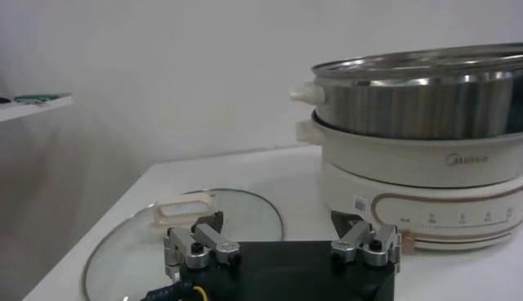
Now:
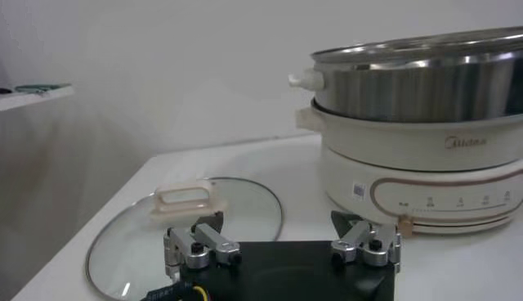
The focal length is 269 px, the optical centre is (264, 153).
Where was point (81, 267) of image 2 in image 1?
[78, 281]
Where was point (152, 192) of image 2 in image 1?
[151, 204]
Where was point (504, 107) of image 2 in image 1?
[504, 126]
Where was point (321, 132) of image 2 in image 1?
[322, 145]
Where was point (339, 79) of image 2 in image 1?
[340, 95]
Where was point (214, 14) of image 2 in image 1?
[215, 25]
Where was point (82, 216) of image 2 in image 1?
[80, 225]
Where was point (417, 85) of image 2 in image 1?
[418, 102]
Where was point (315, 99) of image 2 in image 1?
[315, 112]
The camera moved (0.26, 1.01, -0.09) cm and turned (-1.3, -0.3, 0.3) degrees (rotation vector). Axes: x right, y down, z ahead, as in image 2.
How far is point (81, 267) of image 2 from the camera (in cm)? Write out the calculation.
In image 1: (78, 281)
Lens distortion: small
Without the rotation = (78, 281) rotated by (1.3, 0.3, -0.3) degrees = (83, 274)
Shift in y = 274 - 267 = 7 px, too small to triangulate
Estimated depth ≈ 35.2 cm
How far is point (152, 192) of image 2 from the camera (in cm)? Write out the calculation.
In image 1: (151, 204)
Lens distortion: small
Without the rotation = (151, 204) rotated by (1.3, 0.3, -0.3) degrees = (153, 198)
Shift in y = 198 - 192 = 6 px, too small to triangulate
Estimated depth ≈ 52.9 cm
